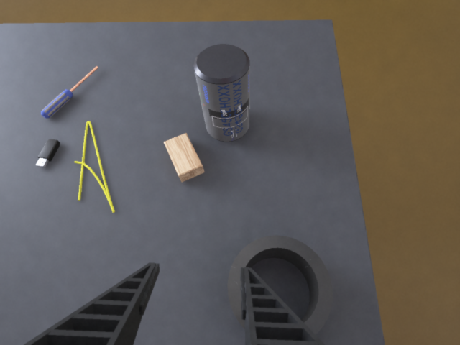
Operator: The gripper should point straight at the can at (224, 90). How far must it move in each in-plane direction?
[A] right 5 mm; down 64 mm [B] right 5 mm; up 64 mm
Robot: B
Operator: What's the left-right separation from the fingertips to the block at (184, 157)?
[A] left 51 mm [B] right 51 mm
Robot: A
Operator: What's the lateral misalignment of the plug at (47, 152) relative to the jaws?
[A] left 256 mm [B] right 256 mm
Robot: A
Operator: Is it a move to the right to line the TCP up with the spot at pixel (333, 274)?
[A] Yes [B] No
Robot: A
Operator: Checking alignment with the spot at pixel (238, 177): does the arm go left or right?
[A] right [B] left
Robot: A
